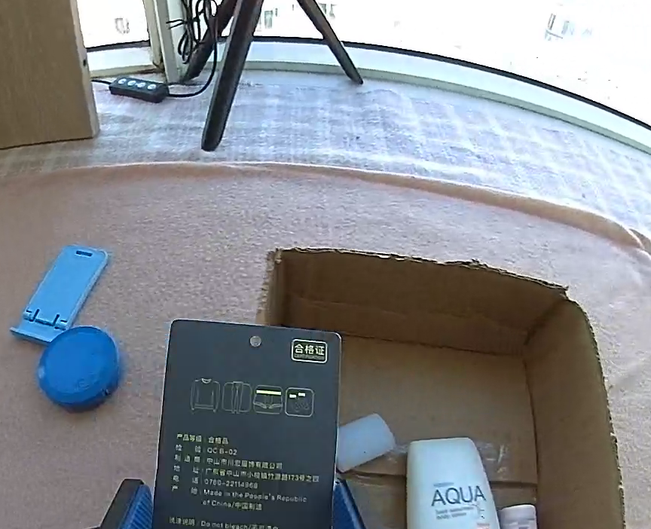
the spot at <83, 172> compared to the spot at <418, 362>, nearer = The spot at <418, 362>.
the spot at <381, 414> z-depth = 23.2 cm.
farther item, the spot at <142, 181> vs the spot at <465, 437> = The spot at <142, 181>.
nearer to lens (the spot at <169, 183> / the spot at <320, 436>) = The spot at <320, 436>.
